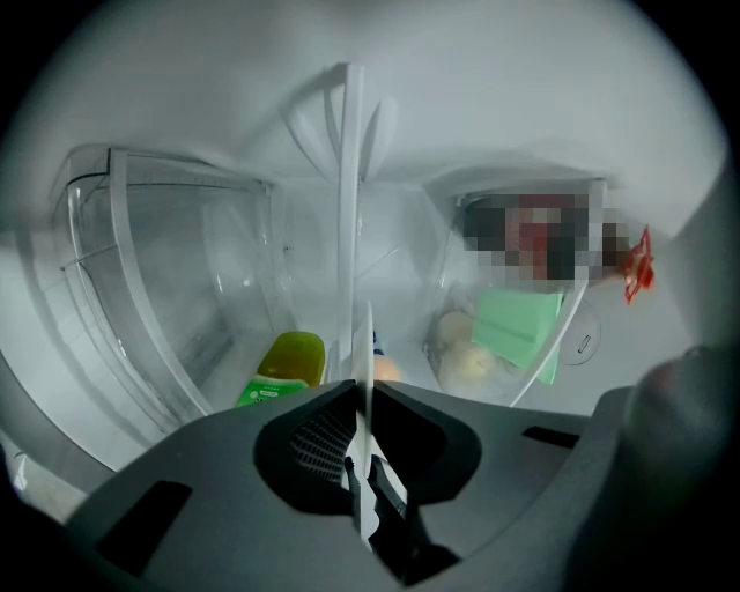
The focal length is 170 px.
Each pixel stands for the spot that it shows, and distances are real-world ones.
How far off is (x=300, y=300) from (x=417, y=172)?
33.8cm

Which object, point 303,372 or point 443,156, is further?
point 303,372

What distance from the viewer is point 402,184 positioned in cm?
28.6

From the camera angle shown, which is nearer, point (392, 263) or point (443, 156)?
point (443, 156)

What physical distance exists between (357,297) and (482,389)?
32.5cm

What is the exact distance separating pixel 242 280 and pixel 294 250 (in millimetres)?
144

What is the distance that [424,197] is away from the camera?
30.4 centimetres

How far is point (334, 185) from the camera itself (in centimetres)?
28.8

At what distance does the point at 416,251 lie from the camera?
352mm

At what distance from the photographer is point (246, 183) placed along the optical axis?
8.92 inches

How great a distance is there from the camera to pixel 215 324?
0.332 m

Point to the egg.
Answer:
(387, 368)

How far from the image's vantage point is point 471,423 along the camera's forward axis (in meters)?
0.051

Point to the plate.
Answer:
[364, 370]

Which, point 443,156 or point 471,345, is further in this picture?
point 471,345

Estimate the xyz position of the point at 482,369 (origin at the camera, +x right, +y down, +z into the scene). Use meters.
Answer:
(0.210, 0.134, 0.270)

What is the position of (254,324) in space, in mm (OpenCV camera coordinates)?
(-279, 71, 389)

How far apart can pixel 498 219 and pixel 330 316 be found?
37.7cm

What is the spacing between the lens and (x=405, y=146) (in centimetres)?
13.1
